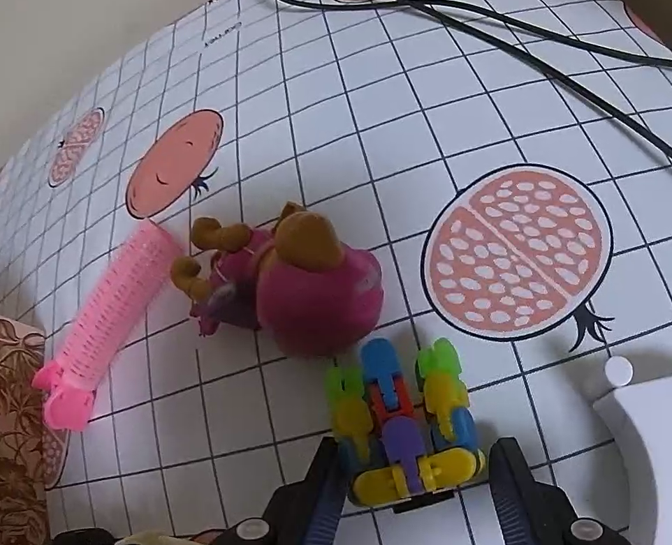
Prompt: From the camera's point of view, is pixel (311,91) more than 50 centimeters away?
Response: no

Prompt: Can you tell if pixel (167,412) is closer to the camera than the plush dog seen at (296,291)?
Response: no

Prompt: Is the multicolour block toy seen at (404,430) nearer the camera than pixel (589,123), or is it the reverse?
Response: the multicolour block toy seen at (404,430)

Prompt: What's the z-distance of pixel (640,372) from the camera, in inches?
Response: approximately 4.2 inches

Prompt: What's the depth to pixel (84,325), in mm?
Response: approximately 171 millimeters

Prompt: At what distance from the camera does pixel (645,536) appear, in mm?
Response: approximately 73 millimeters

